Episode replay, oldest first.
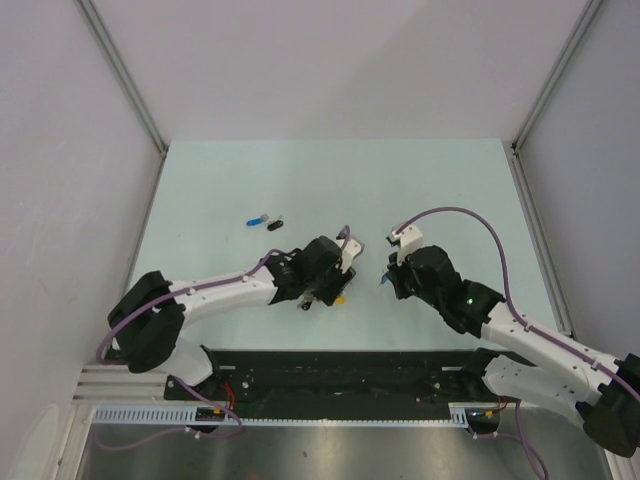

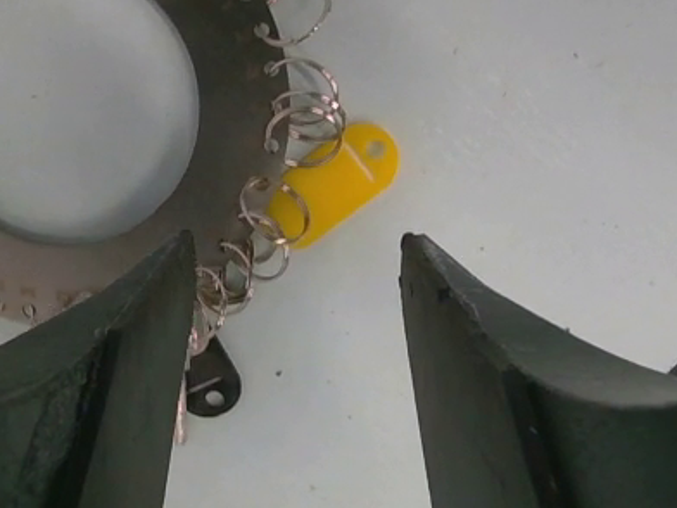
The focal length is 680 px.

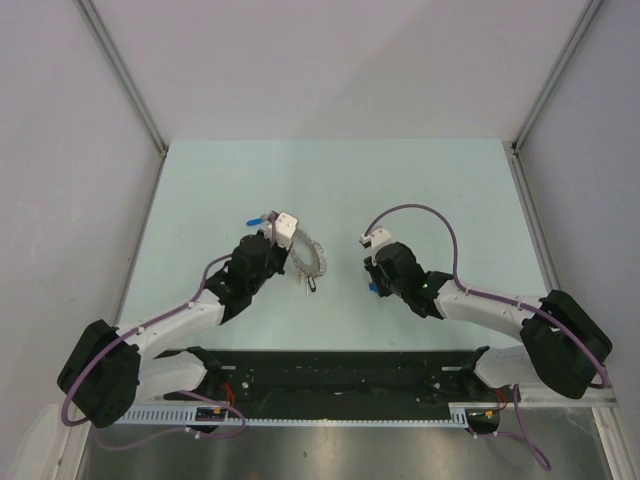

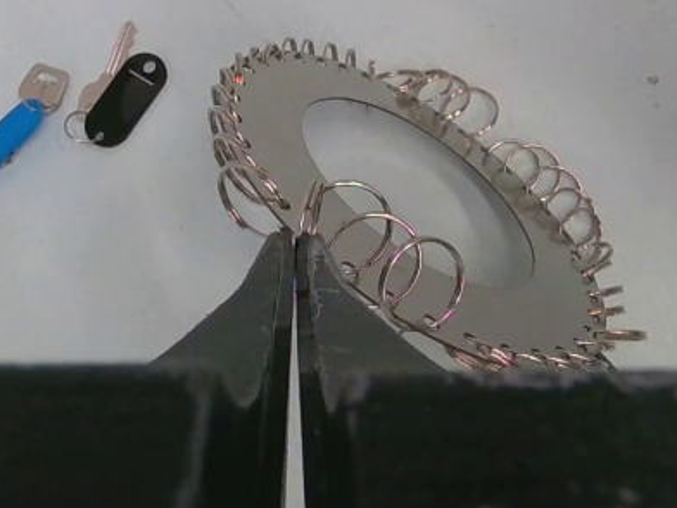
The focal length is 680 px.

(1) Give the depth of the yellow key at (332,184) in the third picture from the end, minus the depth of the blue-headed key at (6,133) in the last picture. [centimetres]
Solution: -10.1 centimetres
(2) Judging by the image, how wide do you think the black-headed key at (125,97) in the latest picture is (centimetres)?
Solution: 2.1 centimetres
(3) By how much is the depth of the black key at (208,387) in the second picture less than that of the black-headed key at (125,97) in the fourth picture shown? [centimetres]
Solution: 8.4 centimetres
